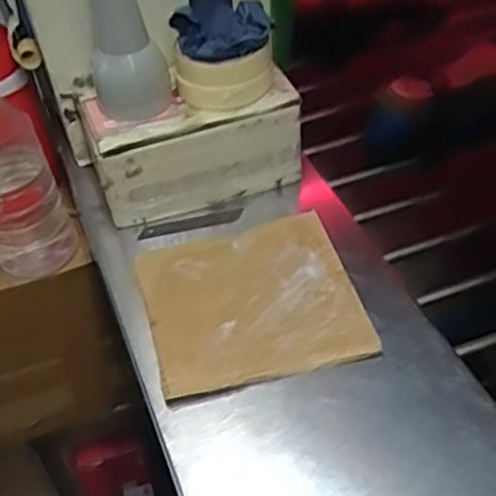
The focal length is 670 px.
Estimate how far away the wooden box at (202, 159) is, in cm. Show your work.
Edges: (91, 162), (301, 137)
Physical size ≈ 20.6 cm
Size in the image = √((301 − 91)² + (162 − 137)²) = 211 px
Distance from the camera = focal length × physical size / size in the image = 670 × 20.6 / 211 = 65.4 cm
